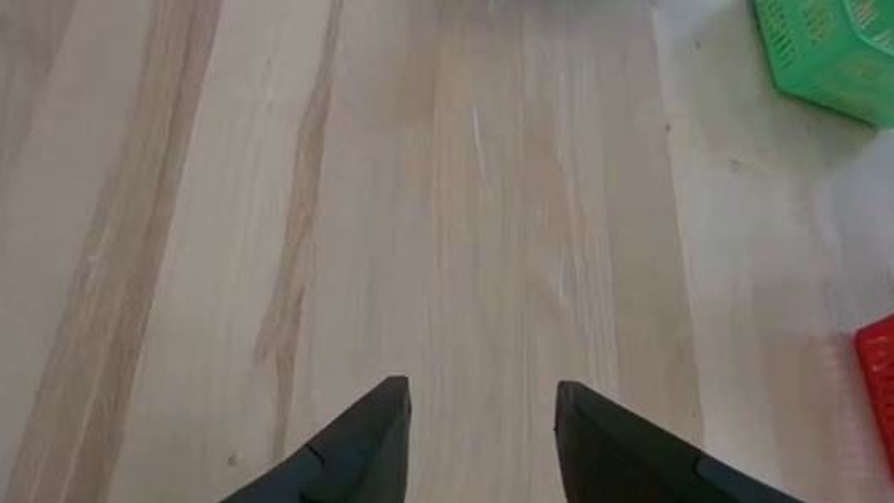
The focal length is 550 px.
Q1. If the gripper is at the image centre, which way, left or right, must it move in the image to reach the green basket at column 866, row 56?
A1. Right.

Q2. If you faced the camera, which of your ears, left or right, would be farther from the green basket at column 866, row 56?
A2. Right.

